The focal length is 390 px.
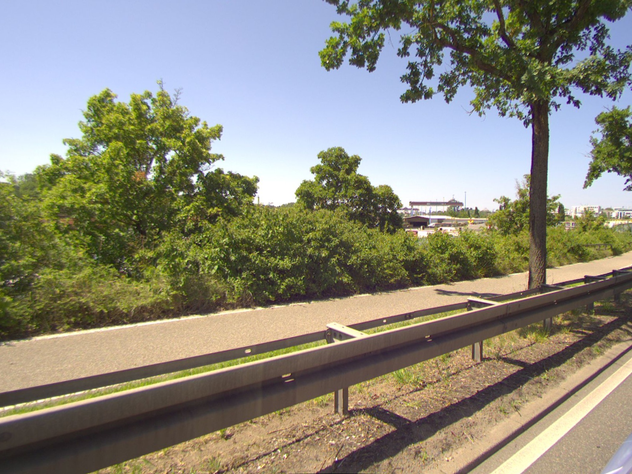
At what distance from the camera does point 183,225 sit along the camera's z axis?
24.9 ft

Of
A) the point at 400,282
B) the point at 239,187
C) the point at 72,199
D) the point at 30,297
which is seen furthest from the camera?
the point at 239,187

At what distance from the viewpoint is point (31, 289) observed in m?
5.12

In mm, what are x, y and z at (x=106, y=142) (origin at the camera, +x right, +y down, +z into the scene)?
(-4464, -1947, 8576)

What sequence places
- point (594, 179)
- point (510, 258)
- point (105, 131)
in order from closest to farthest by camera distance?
1. point (105, 131)
2. point (510, 258)
3. point (594, 179)

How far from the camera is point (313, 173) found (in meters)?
17.3

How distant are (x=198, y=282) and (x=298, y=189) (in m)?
9.62

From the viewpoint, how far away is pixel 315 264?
24.6ft

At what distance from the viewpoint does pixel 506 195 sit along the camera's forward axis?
23.5 metres

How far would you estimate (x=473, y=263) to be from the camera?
36.0ft

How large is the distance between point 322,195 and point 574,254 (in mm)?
12599

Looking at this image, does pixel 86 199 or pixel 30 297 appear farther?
pixel 86 199

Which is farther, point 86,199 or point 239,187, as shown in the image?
point 239,187

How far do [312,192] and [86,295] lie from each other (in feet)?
36.4

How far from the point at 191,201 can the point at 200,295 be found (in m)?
3.10

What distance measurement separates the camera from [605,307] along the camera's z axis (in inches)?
267

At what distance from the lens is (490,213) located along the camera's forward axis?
24.5 m

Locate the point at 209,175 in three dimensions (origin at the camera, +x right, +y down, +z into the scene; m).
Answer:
(-2.41, -1.34, 8.99)

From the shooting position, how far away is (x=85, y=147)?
29.5 feet

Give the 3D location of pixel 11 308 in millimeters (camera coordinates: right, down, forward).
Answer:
(-3533, 798, 4744)

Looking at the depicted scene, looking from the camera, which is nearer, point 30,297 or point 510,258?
point 30,297

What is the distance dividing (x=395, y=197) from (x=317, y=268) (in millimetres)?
10366

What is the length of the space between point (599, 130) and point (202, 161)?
16778 mm
